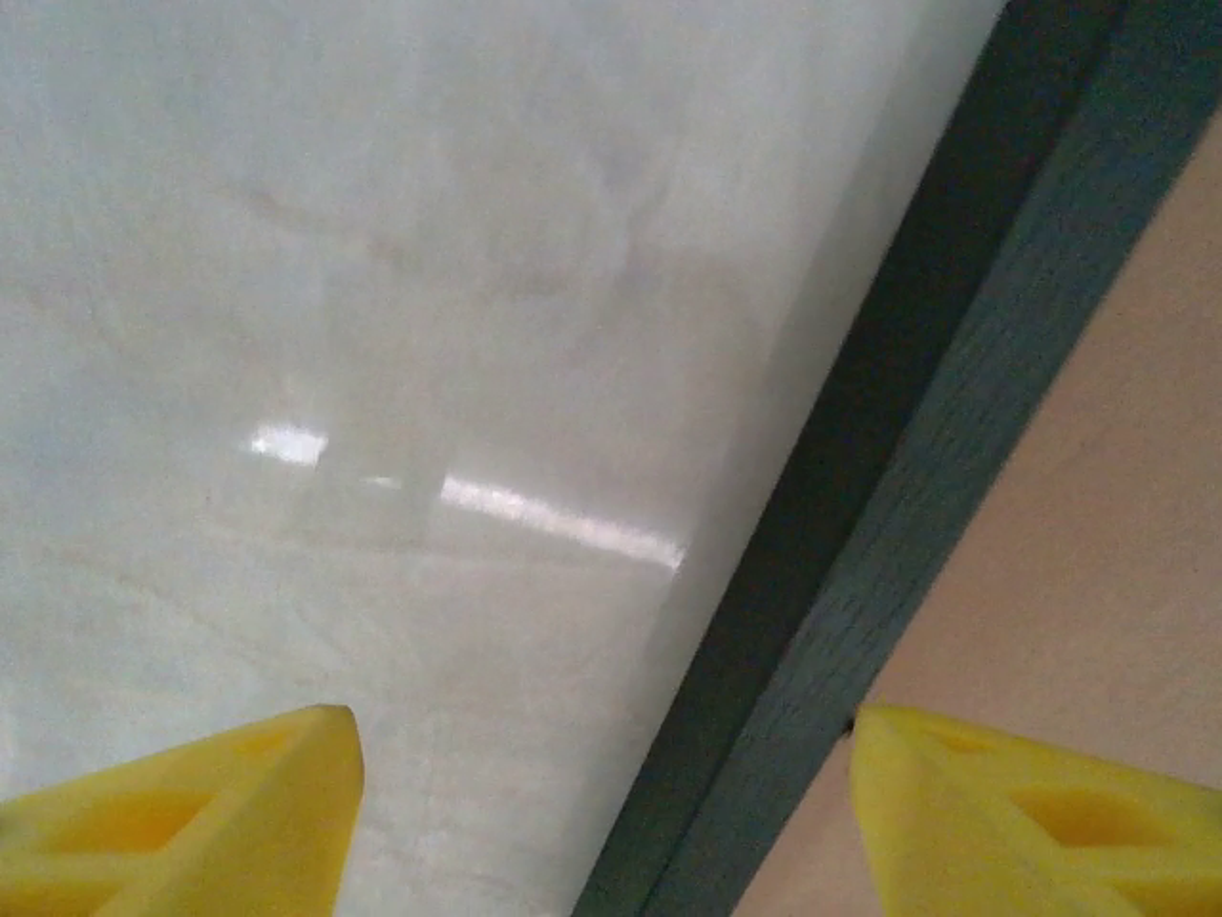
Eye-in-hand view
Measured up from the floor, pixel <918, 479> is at 2.3cm.
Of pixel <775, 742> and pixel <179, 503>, pixel <179, 503> is lower.
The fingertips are 4.7cm off the floor.
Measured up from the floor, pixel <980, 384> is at 2.2cm.
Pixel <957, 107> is 0.0cm above the floor.
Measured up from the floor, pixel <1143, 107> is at 2.2cm.
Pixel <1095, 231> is 2.2cm above the floor.
